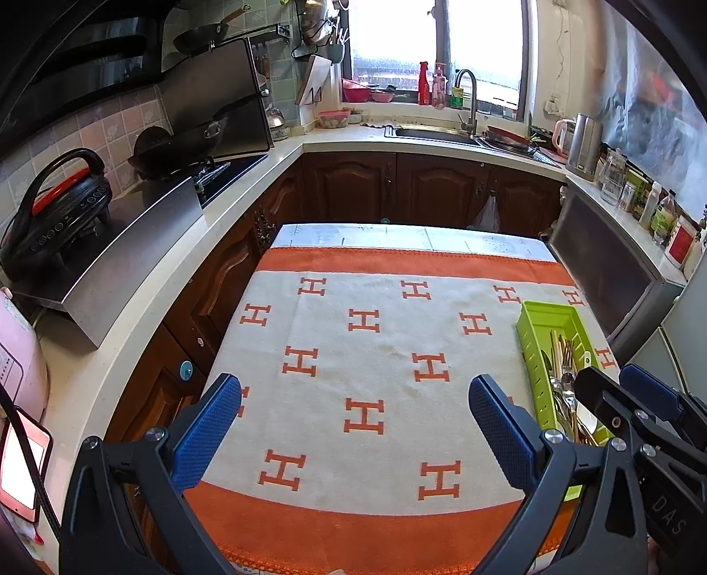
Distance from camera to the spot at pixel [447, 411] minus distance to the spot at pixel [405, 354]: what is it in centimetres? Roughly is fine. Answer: -6 cm
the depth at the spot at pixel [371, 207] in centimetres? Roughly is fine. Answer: 104 cm
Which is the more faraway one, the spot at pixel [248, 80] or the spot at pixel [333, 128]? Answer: The spot at pixel [333, 128]
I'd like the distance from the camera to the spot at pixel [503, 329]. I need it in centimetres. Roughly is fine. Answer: 38 cm
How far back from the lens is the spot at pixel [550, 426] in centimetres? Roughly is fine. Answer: 23 cm
